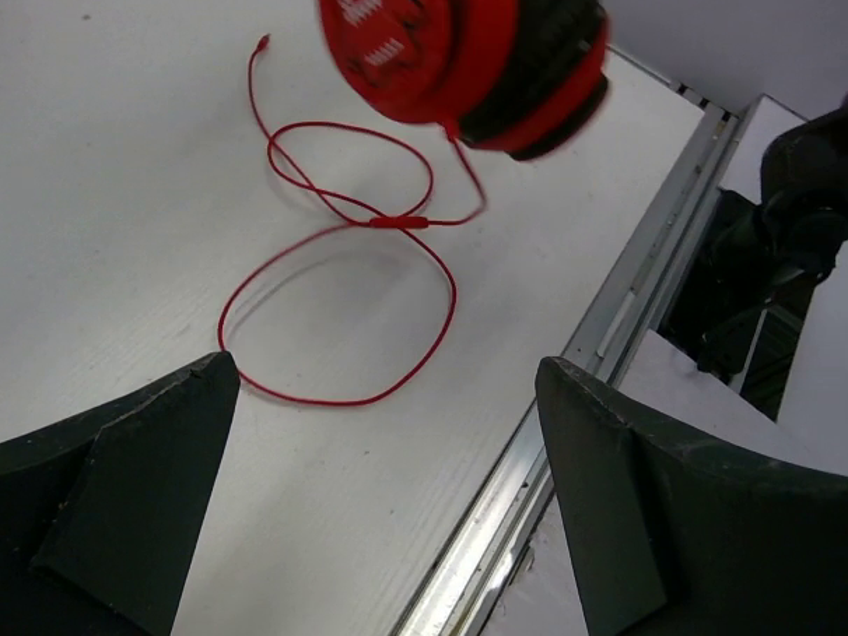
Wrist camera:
Operator: In standard image pixel coordinates, would the check x(the metal rail at <613, 312>) < x(the inline remote at <386, 224>) pass?
(1) no (2) yes
Robot: (1)
Operator: If a reach ended at the inline remote at <386, 224> instead of the metal rail at <613, 312>, which way must the arm go to fix it, right or left?
(1) left (2) right
Robot: (2)
Operator: Would the inline remote at <386, 224> need a longer hook than the ear cups at <435, 28> to pull it in to the camera?
(1) no (2) yes
Robot: (2)
Operator: To make 'the metal rail at <613, 312> is ___ the camera than the ear cups at <435, 28>' false, which would you put in the blank, farther from or closer to?
(1) farther from (2) closer to
Robot: (2)
